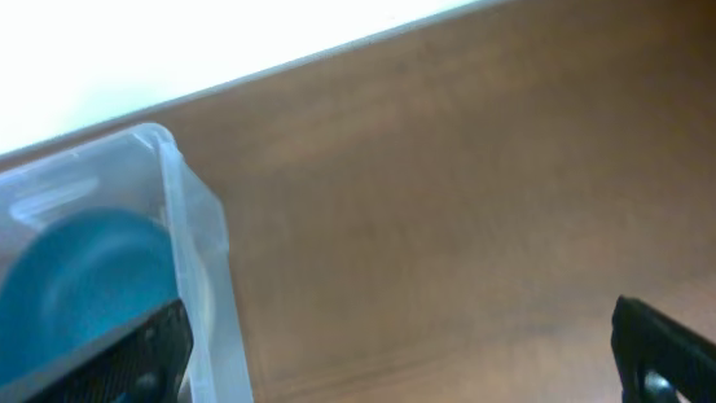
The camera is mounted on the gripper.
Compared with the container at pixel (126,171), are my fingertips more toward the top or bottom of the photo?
bottom

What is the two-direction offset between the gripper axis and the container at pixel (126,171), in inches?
10.3 to the left, then 4.0 down

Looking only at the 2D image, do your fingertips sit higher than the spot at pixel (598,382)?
yes

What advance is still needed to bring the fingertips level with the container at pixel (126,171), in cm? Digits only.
29.6

